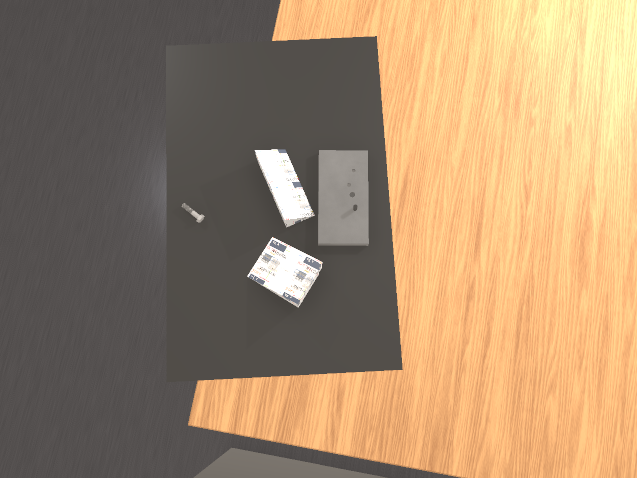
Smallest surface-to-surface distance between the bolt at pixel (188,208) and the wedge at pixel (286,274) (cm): 11.1
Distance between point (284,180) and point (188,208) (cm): 16.3
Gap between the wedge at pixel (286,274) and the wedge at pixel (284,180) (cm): 2.5
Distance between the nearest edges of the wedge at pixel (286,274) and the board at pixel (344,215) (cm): 2.7
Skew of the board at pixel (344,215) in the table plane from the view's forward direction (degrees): 0
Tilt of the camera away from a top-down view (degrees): 12
